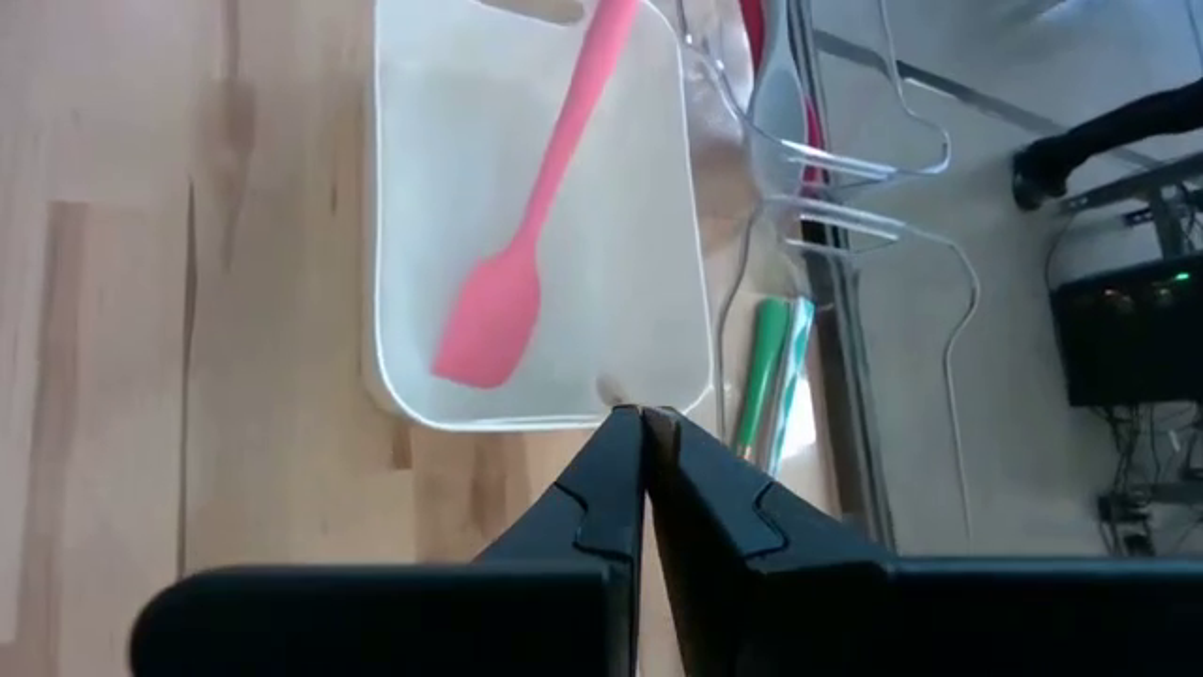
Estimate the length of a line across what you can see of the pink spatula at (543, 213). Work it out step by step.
Actual size ≈ 18.4 cm
Edge pixels: (462, 383), (629, 35)
Apparent size = √((629 - 462)² + (383 - 35)²) = 386 px
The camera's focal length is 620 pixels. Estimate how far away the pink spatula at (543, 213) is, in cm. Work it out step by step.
Depth = focal length · actual size / apparent size = 620 · 18.4 / 386 = 29.6 cm
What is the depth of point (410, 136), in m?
0.300
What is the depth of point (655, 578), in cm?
32.2
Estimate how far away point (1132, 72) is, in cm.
308.9
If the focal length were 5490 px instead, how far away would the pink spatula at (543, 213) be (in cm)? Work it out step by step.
Depth = focal length · actual size / apparent size = 5490 · 18.4 / 386 = 261.7 cm
